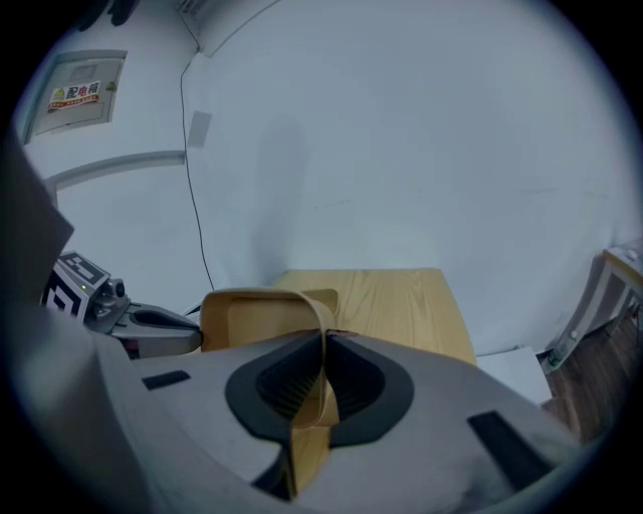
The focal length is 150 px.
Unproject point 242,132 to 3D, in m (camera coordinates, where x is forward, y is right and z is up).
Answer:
(0.499, -0.338, 0.523)

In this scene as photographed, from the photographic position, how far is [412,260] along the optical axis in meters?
0.45

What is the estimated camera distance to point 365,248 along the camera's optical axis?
505mm

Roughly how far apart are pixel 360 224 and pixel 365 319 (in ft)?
0.97

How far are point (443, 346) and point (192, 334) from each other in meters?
0.39

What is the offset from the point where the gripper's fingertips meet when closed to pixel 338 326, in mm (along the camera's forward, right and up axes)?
(221, 45, -114)

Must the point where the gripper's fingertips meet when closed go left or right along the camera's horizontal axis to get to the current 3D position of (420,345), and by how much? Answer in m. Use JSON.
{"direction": "right", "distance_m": 0.191}

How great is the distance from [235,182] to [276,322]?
0.71 metres

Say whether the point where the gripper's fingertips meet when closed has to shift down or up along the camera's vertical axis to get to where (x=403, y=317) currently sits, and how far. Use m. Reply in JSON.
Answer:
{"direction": "down", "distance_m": 0.089}

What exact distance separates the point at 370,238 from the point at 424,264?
0.20m

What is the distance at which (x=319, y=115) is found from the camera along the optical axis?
1.260ft

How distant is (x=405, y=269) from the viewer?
1.535 feet

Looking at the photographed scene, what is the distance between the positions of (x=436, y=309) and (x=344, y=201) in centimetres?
40.0

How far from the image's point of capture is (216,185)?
66.8cm

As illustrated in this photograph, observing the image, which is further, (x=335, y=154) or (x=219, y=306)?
(x=335, y=154)

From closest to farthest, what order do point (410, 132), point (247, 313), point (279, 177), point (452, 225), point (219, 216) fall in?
point (247, 313) → point (410, 132) → point (452, 225) → point (279, 177) → point (219, 216)

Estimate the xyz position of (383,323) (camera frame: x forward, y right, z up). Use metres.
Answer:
(0.303, 0.136, -0.153)

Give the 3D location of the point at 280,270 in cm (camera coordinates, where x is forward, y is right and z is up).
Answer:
(70.7, -19.6, -7.8)

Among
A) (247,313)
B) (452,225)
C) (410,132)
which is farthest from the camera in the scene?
(452,225)

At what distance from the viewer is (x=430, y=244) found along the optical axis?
1.347ft

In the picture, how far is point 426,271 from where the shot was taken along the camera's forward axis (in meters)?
0.42

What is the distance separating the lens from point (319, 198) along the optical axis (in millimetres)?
500

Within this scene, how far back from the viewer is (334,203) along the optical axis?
489 mm

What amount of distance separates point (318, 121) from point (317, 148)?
8.9cm

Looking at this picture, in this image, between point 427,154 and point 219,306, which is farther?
point 427,154

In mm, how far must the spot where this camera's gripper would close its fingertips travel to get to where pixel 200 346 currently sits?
163

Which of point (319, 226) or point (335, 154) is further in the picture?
point (319, 226)
